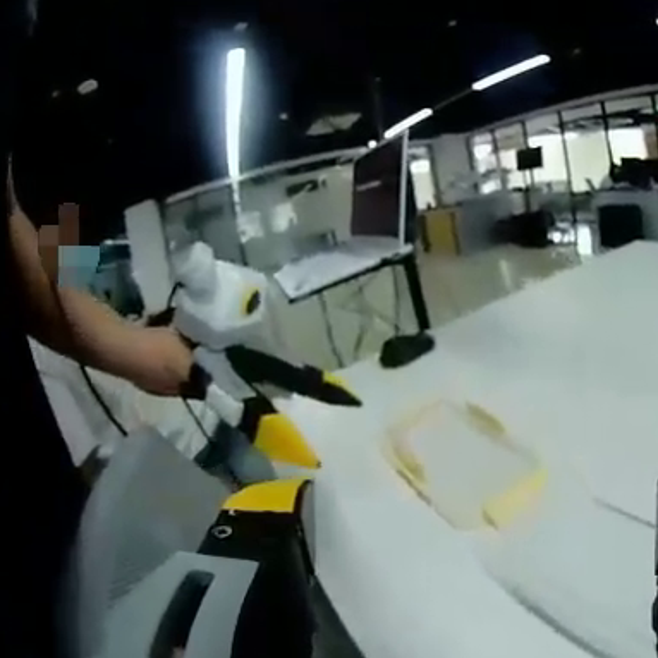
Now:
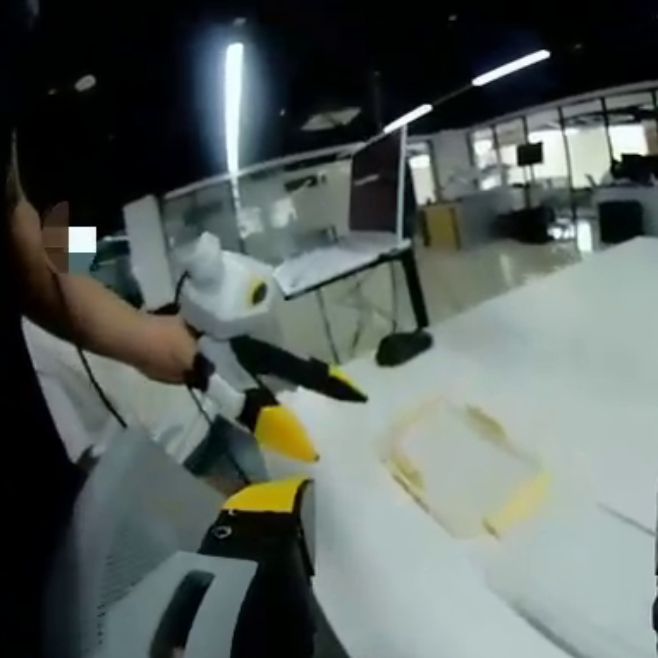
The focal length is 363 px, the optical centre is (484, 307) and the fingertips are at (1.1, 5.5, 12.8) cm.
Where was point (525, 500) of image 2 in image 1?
[524, 494]
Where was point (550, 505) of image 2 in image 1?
[549, 499]
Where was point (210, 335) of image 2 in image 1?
[205, 346]
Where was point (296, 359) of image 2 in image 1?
[290, 367]
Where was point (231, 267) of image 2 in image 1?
[224, 276]
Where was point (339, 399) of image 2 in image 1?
[334, 404]
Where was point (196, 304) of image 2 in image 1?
[190, 314]
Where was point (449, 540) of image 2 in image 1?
[450, 531]
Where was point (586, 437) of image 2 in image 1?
[584, 435]
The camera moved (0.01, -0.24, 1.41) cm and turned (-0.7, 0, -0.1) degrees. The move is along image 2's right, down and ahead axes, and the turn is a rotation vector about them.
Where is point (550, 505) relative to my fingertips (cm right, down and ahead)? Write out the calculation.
In image 1: (549, 499)
Lens distortion: too large to triangulate
Estimated depth: about 26.1 cm
Right of the camera: about 5.4 cm
Down from the camera: about 16.2 cm
From the fingertips = (right, down, depth) - fingertips = (5.4, 16.2, 26.1) - (1.1, 5.5, 12.8) = (4.3, 10.7, 13.3) cm
Is that point where the fingertips would close? no
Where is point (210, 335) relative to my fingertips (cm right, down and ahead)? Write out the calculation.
In image 1: (205, 346)
Lens distortion: too large to triangulate
Estimated depth: about 22.8 cm
Right of the camera: about -21.8 cm
Down from the camera: about 2.3 cm
From the fingertips = (right, down, depth) - fingertips = (-21.8, 2.3, 22.8) - (1.1, 5.5, 12.8) = (-22.9, -3.2, 10.0) cm
Is that point where the fingertips would close? no
